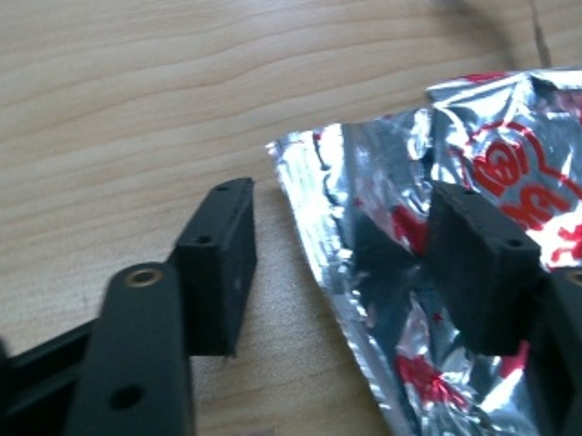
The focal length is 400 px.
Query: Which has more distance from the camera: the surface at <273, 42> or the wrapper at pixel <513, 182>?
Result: I think the surface at <273, 42>.
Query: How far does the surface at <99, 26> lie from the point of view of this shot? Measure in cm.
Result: Its depth is about 15.4 cm.
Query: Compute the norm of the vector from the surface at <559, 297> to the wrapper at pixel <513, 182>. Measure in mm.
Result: That's roughly 48 mm.
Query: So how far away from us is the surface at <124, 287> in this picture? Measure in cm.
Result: Roughly 7.0 cm from the viewpoint.
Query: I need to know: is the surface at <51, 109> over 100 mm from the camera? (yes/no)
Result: yes
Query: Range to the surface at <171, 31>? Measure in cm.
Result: Close to 15.3 cm.
